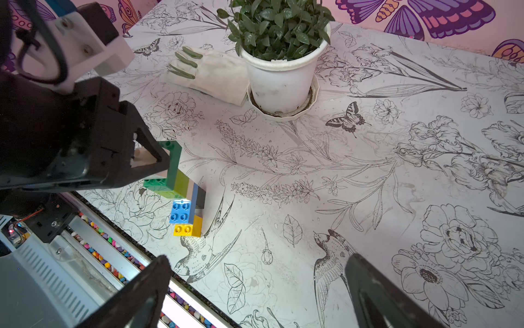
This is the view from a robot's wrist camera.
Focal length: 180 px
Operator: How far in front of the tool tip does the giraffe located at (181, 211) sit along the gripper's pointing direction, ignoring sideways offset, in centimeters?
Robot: 16.9 centimeters
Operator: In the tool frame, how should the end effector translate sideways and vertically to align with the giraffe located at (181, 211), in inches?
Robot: 4.9 inches to the left; 4.5 inches down
